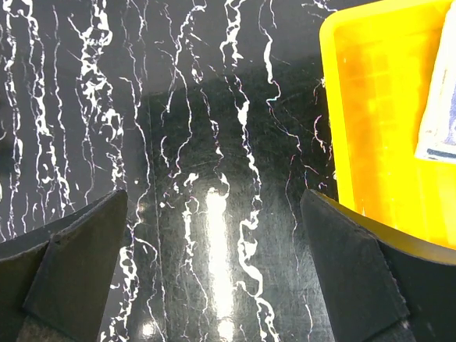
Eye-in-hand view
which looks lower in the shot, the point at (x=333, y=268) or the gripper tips The point at (x=333, y=268).
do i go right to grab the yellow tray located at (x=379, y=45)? Yes.
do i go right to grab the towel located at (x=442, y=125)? Yes.
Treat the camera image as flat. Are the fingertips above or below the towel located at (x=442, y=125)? Below.
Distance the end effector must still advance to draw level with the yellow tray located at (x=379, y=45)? About 20.1 cm.
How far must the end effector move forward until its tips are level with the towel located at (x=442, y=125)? About 10.7 cm.
